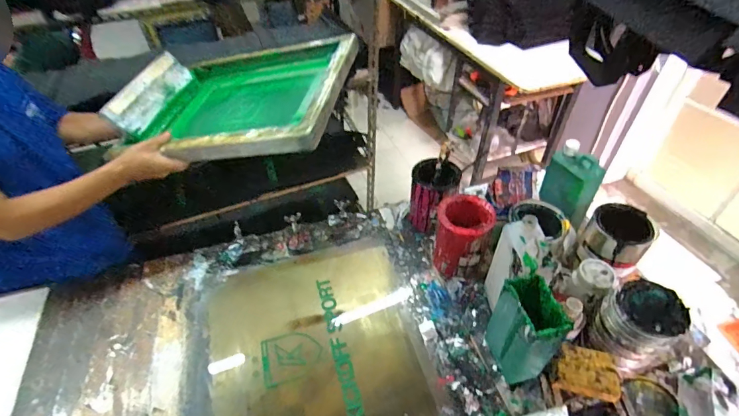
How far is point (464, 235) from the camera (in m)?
0.75
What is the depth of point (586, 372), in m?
0.62
